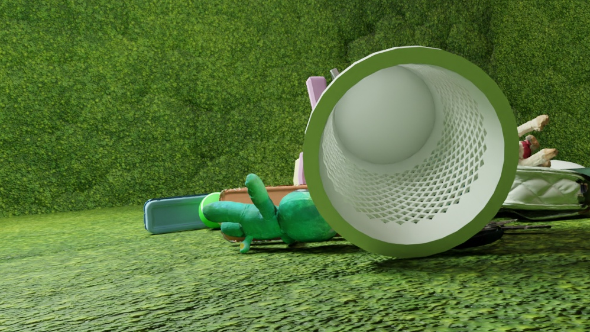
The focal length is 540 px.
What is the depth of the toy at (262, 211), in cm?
62.7
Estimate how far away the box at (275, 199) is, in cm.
70.3
